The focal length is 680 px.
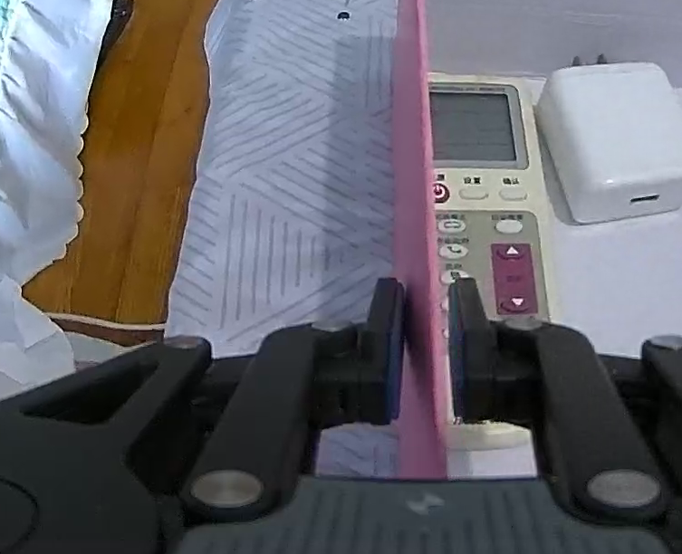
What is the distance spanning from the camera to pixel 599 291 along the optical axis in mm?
227

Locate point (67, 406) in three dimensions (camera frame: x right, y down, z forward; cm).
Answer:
(-3.5, 1.8, 8.1)

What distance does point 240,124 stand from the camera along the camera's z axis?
0.264 meters

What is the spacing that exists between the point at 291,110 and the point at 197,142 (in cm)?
78.1

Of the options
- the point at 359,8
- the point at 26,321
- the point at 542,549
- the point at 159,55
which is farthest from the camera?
the point at 159,55

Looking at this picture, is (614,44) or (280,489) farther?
(614,44)

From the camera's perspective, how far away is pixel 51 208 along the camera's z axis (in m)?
0.908

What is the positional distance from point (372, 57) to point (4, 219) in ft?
2.388

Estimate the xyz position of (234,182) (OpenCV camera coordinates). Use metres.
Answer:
(-0.041, -0.035, 0.252)

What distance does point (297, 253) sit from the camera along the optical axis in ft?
0.788

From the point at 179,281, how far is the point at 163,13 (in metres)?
1.008

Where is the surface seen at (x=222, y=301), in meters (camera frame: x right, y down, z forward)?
(-0.041, 0.009, 0.234)

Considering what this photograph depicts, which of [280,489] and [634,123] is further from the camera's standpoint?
[634,123]

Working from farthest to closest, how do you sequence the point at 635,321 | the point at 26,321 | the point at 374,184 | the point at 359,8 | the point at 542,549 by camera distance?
the point at 26,321 > the point at 359,8 > the point at 374,184 > the point at 635,321 > the point at 542,549

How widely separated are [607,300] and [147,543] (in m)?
0.201

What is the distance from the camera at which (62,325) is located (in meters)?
0.905

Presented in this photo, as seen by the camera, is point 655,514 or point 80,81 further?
point 80,81

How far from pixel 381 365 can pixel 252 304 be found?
0.139 meters

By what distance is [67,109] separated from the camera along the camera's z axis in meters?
0.904

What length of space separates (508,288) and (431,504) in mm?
157

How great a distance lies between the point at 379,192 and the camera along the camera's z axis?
0.817ft

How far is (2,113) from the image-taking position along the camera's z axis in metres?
0.793

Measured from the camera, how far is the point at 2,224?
833 mm
